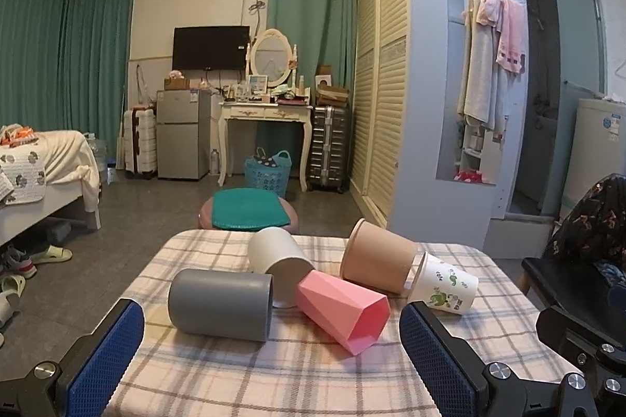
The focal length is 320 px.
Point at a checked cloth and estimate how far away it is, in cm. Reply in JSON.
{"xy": [199, 412], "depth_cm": 23.2}
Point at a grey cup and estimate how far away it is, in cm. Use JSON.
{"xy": [208, 301], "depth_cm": 30.2}
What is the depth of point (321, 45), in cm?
267.0
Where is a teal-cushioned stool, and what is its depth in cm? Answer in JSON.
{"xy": [251, 210], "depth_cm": 83.8}
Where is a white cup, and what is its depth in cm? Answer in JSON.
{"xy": [442, 285], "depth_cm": 34.5}
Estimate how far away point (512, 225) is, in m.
1.497
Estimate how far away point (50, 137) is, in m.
1.339
